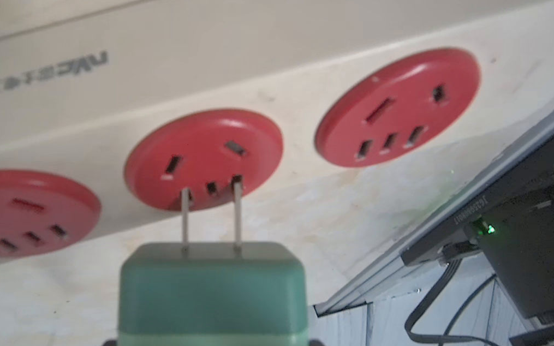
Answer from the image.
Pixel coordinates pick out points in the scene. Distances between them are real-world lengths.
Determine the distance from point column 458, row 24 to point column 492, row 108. 4.1 cm
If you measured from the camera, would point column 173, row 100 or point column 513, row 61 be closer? point column 173, row 100
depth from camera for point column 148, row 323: 7.6 cm
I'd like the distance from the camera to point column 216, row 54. 7.2 cm
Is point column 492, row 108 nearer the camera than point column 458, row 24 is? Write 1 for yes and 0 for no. 0
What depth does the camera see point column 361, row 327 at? 53.6 cm
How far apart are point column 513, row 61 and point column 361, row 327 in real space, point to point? 49.2 cm
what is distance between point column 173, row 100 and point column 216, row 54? 1.3 cm
